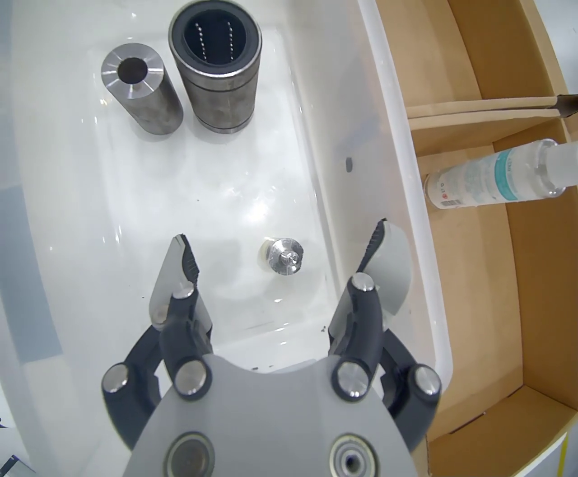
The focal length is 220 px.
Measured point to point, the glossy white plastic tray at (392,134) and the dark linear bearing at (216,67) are 101 mm apart.
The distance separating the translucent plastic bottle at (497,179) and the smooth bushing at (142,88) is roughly 248 mm.
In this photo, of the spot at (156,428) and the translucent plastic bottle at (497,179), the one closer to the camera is the spot at (156,428).
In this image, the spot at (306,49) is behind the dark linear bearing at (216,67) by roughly 51 mm.
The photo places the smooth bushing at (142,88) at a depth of 127 mm.
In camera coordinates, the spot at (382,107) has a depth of 105 mm.
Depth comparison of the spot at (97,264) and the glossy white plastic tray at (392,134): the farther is the spot at (97,264).
